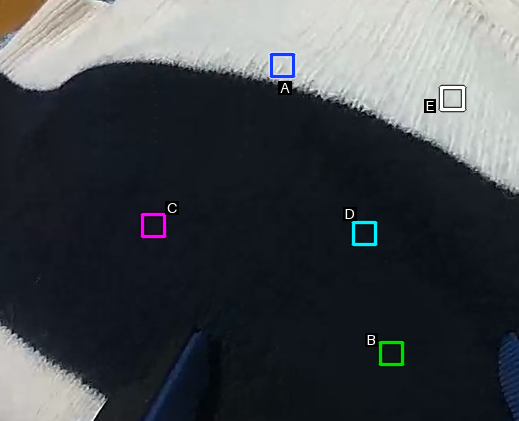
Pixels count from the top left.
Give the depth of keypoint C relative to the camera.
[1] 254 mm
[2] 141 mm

[2] 141 mm

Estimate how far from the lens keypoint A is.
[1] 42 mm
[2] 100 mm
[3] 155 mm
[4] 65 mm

[3] 155 mm

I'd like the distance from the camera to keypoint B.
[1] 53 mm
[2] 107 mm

[2] 107 mm

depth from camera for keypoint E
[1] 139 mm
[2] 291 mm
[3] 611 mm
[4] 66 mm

[1] 139 mm

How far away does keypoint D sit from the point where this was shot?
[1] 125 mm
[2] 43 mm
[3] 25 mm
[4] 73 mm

[1] 125 mm

